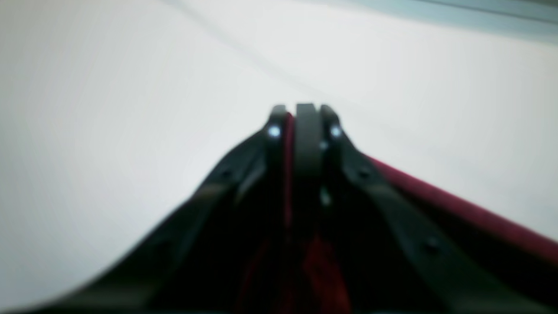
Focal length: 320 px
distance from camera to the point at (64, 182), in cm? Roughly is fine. Its depth is about 24 cm.
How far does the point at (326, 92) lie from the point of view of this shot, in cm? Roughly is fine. Roughly 33 cm from the viewpoint.
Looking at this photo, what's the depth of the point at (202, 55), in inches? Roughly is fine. The depth is 14 in.
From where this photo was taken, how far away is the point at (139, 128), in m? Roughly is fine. Its depth is about 0.28 m.
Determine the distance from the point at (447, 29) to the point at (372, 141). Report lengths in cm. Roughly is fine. That's roughly 26 cm.
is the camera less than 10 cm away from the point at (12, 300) No
